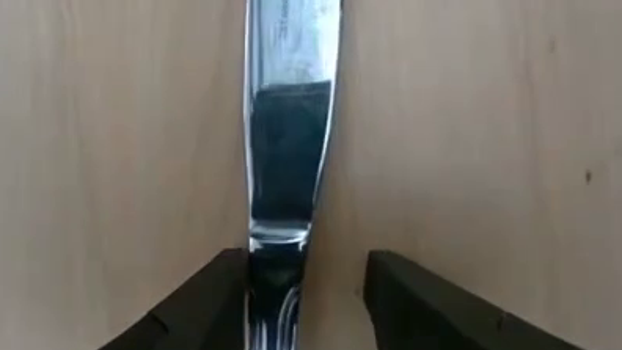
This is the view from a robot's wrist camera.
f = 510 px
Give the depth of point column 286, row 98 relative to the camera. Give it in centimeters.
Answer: 9.5 centimeters.
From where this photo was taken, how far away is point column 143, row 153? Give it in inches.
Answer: 3.8 inches.
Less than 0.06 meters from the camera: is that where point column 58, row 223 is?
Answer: No.
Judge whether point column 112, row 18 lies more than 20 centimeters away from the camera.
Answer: No.
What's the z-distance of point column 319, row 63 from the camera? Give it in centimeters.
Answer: 9.5 centimeters.
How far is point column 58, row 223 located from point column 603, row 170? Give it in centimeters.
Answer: 10.6 centimeters.
